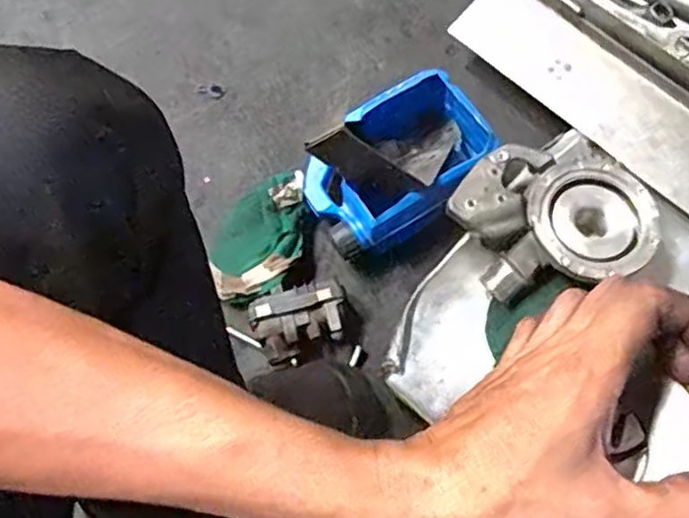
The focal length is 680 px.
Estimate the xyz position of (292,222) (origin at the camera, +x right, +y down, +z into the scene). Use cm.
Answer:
(-5.8, -4.2, 78.3)

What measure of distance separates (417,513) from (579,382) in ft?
0.25

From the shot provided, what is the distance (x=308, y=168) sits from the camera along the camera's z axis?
77.5cm

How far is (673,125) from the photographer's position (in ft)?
2.46

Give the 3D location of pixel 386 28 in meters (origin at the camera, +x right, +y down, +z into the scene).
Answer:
(0.059, -0.315, 0.922)

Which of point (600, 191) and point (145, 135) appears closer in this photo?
point (145, 135)

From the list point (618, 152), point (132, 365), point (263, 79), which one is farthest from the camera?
point (263, 79)

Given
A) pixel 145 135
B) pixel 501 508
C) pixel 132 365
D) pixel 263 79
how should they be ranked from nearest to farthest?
pixel 501 508, pixel 132 365, pixel 145 135, pixel 263 79

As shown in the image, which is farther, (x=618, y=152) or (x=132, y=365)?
(x=618, y=152)

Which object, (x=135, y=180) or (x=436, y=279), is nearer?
(x=135, y=180)

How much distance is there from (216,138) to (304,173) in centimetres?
16.5

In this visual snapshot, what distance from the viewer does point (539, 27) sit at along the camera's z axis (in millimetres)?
811

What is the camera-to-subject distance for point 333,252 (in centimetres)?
79.2

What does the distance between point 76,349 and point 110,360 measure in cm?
1.4

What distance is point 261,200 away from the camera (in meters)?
0.77

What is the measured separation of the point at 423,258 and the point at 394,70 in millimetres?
285

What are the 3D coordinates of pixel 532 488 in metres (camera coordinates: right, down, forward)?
(0.068, 0.082, 0.242)

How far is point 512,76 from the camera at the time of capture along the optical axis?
0.83 metres

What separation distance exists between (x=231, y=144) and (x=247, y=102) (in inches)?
2.60

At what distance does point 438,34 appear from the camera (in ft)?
3.02

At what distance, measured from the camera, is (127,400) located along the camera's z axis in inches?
10.38

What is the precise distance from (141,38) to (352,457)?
32.93 inches

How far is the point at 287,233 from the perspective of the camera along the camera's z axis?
0.78 m
